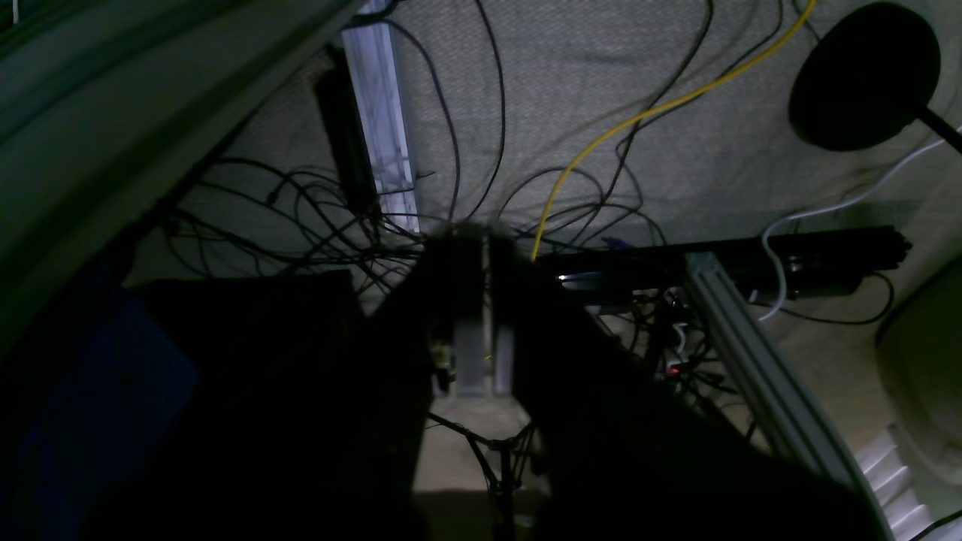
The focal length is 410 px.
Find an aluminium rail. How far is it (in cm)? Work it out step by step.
Location: (382, 112)
Endpoints: (363, 135), (409, 125)
Size in the image = sqrt((409 - 363)^2 + (135 - 125)^2) = 47 px
Actual size ≈ 6.4 cm
Depth = focal length * actual size / size in the image = 410 * 6.4 / 47 = 55.8 cm
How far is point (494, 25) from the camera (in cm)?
50.4
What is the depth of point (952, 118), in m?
0.600
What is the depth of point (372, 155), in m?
0.586
